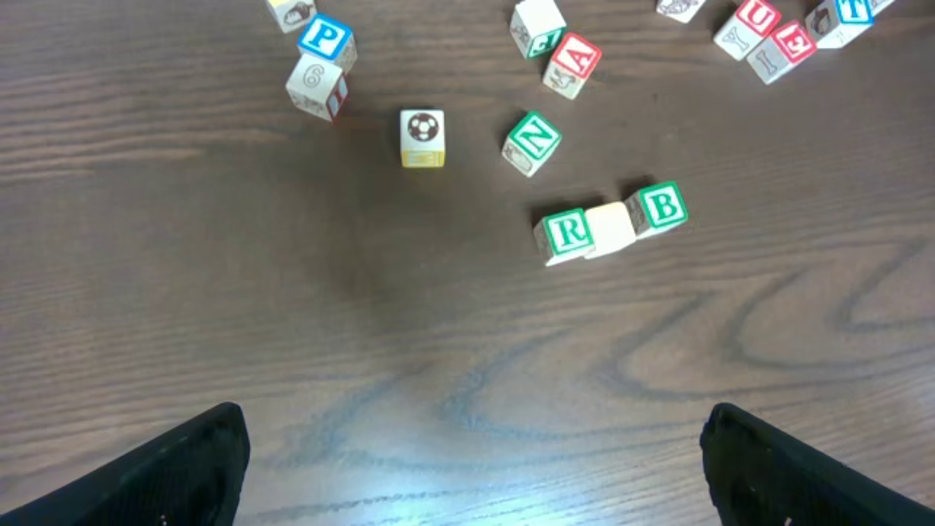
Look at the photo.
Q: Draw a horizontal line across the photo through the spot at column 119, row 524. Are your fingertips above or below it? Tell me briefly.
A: The fingertips appear above the spot at column 119, row 524 in the photo.
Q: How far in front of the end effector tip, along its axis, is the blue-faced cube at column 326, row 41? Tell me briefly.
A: Estimated 0.293 meters.
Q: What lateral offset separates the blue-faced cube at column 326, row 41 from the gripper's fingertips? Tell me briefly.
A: It's 0.102 meters to the left.
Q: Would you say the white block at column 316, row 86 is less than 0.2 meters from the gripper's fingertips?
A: No.
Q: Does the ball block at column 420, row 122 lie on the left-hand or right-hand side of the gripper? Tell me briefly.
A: My answer: left.
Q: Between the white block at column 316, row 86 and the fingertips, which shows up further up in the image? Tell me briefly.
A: The white block at column 316, row 86 is further up in the image.
